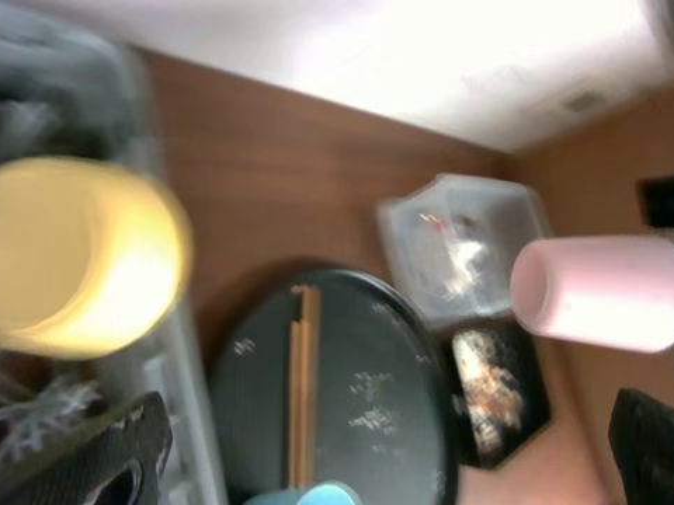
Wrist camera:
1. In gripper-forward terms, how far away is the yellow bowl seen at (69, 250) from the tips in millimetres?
134
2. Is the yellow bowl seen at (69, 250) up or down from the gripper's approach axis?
down
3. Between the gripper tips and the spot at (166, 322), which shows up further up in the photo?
the spot at (166, 322)
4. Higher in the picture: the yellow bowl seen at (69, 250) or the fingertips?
the yellow bowl seen at (69, 250)
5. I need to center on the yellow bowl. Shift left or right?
left
